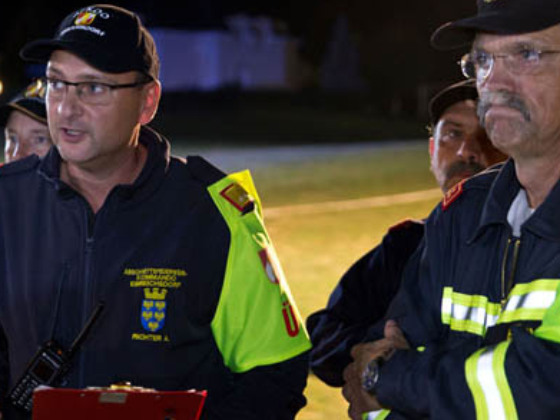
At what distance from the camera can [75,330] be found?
3339mm

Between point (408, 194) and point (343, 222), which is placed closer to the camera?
point (343, 222)

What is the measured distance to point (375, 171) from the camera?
2800 cm

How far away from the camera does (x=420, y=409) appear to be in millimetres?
2827

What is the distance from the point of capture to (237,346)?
3496 millimetres

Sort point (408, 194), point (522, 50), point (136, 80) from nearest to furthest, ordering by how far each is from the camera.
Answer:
point (522, 50) → point (136, 80) → point (408, 194)

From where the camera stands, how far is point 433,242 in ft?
10.7

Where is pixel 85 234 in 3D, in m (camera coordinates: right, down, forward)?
(-0.63, 0.08, 3.39)

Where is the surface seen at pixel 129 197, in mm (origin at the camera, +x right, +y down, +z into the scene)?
(-490, -42, 3441)

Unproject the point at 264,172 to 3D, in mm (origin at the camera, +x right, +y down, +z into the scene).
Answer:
(-405, -953, 27142)

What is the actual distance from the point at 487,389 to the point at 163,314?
1.14 m

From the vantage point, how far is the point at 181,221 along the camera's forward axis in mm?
3479

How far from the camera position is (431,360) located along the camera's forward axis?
287cm

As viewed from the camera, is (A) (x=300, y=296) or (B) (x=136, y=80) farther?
(A) (x=300, y=296)

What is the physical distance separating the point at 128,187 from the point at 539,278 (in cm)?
134

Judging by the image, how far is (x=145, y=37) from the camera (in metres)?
3.65

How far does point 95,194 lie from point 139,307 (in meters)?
0.44

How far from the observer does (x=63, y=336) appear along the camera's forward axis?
11.0ft

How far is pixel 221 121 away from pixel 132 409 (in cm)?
4161

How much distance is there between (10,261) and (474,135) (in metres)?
2.10

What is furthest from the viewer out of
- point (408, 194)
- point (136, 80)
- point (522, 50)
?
point (408, 194)

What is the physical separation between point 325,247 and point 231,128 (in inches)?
1035

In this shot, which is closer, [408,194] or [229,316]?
[229,316]
